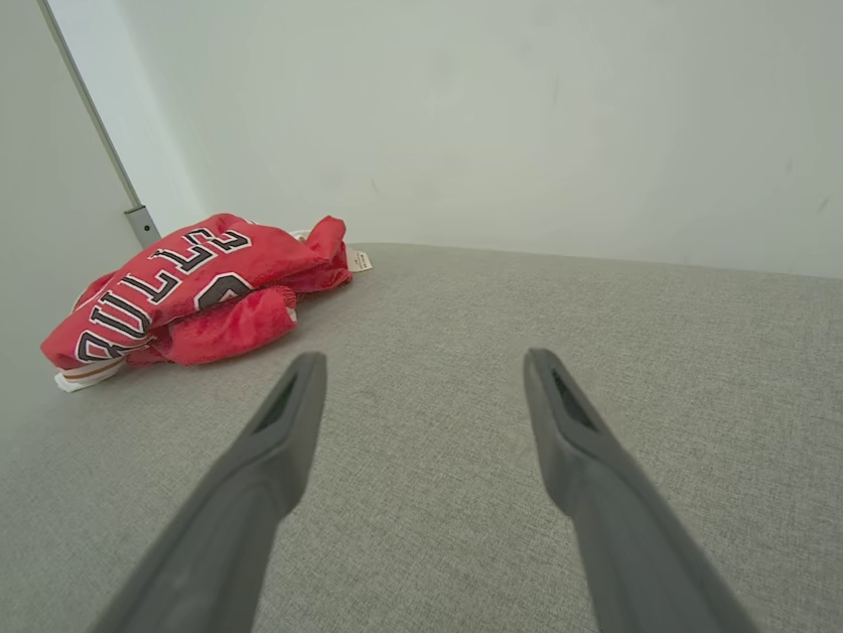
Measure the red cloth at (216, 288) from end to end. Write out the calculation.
Physical size ≈ 26.1 cm
Edge pixels: (50, 359), (342, 236)
Size in the image = sqrt((342 - 50)^2 + (359 - 236)^2) = 317 px
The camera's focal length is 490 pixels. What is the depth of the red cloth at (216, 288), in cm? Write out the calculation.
Distance from the camera = focal length * physical size / size in the image = 490 * 26.1 / 317 = 40.3 cm
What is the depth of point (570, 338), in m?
0.316
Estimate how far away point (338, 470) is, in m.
0.262
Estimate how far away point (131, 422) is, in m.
0.362
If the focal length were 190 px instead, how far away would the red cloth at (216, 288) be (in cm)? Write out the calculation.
Distance from the camera = focal length * physical size / size in the image = 190 * 26.1 / 317 = 15.6 cm
